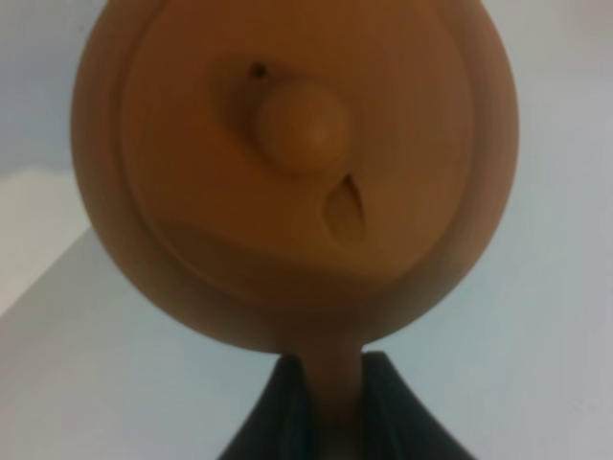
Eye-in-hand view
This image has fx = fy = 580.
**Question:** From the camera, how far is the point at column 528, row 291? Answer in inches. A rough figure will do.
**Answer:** 12in.

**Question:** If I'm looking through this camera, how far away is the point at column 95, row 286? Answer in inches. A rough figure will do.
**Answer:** 11in.

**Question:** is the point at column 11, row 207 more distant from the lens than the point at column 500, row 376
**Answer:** No.

